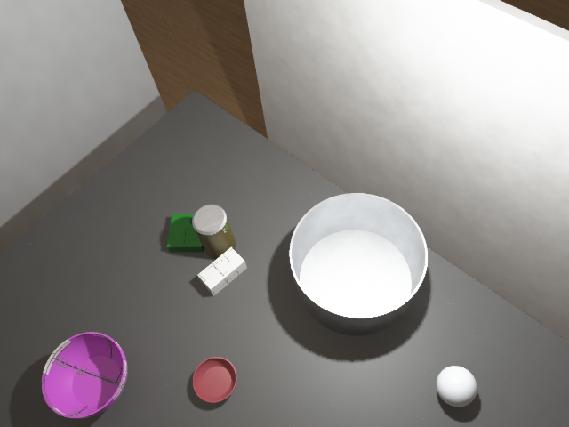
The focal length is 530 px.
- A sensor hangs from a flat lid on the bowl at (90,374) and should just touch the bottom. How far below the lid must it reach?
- ~0.059 metres
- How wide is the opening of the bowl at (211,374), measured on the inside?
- ~0.076 metres
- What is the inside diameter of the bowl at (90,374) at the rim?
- ~0.142 metres
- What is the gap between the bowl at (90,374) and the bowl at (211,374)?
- ~0.116 metres
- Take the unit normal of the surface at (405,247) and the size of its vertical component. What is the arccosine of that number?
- ~85°
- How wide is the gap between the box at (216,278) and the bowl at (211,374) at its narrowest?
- ~0.126 metres
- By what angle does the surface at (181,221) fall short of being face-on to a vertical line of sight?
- ~0°
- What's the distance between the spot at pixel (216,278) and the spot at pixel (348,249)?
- ~0.271 metres
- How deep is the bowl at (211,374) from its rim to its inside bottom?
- ~0.018 metres
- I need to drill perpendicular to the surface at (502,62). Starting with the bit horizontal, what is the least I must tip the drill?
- ~0°
